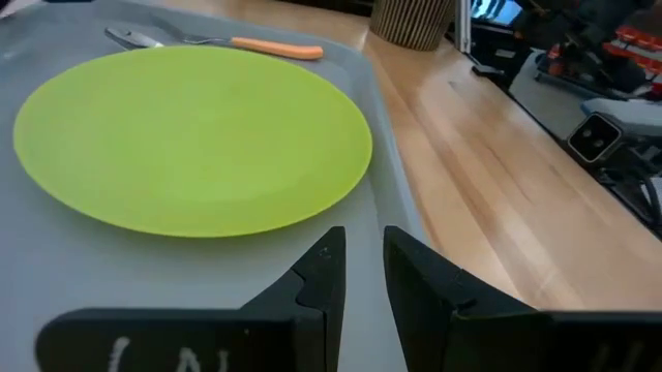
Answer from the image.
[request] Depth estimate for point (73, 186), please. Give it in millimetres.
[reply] 183 millimetres
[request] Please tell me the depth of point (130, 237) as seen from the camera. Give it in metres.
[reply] 0.190 metres
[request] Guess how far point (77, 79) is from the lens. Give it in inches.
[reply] 9.5 inches
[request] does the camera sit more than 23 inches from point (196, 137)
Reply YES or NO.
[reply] NO
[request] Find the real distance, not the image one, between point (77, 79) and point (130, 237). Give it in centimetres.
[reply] 14.0 centimetres
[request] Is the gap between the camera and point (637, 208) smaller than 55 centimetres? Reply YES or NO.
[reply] YES
